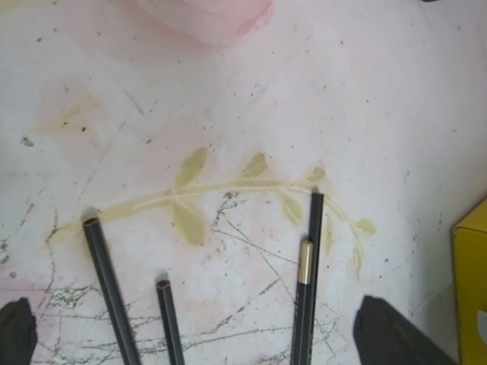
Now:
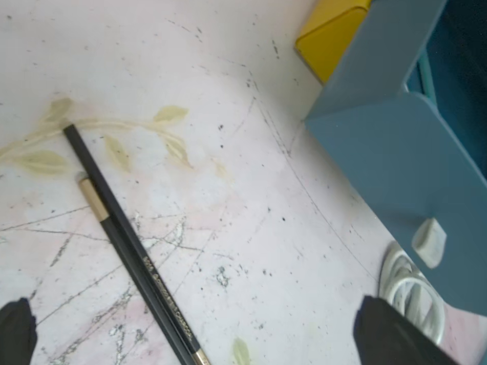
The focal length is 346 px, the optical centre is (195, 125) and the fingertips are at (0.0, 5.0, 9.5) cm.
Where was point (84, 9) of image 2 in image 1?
[360, 109]
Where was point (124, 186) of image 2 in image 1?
[320, 263]
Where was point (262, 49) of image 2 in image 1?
[433, 216]
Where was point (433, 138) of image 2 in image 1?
out of view
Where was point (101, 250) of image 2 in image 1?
[287, 304]
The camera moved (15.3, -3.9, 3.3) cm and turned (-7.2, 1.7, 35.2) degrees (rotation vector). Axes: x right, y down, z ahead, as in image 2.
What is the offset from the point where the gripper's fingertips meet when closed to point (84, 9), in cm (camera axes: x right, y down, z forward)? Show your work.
In image 1: (360, 109)
Lens distortion: small
Corrected for the turn = (360, 109) rotated by (7.2, -1.7, -35.2) degrees = (300, -23)
Parallax in x = 300 - 84 = 216 px
Pixels from centre = 300 - 195 = 105 px
Depth = (focal length × move right - pixels from centre × move ahead) / parallax = (346 × 15.3 - 105 × 3.3) / 216 = (5293.8 - 346.5) / 216 = 4947.3 / 216 = 22.9 cm
Right of the camera ≈ -7.4 cm
Down from the camera ≈ -7.2 cm
Offset = (right, down, depth) - fingertips = (-7.4, -7.2, 22.9) - (0.0, 5.0, 9.5) = (-7.4, -12.2, 13.4) cm
Between the fingers? no
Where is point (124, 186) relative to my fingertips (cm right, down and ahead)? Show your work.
In image 1: (320, 263)
Lens distortion: small
Corrected for the turn = (320, 263) rotated by (7.2, -1.7, -35.2) degrees = (348, 127)
Parallax in x = 348 - 124 = 224 px
Pixels from centre = 348 - 195 = 153 px
Depth = (focal length × move right - pixels from centre × move ahead) / parallax = (346 × 15.3 - 153 × 3.3) / 224 = (5293.8 - 504.9) / 224 = 4788.9 / 224 = 21.4 cm
Right of the camera ≈ -4.4 cm
Down from the camera ≈ 3.5 cm
Offset = (right, down, depth) - fingertips = (-4.4, 3.5, 21.4) - (0.0, 5.0, 9.5) = (-4.4, -1.5, 11.9) cm
Between the fingers? no
